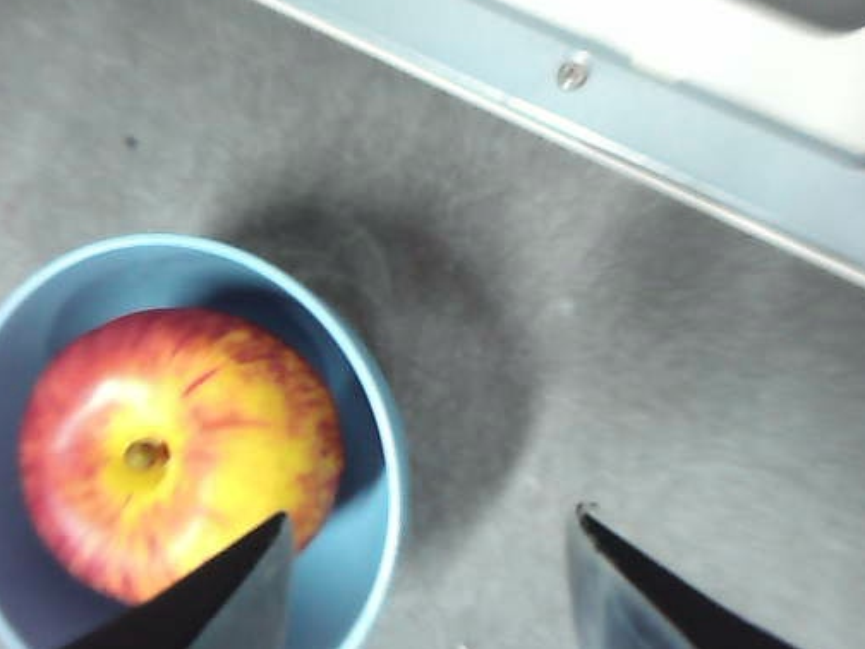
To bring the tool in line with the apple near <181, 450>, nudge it left.
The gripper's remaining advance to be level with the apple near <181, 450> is 4 cm.
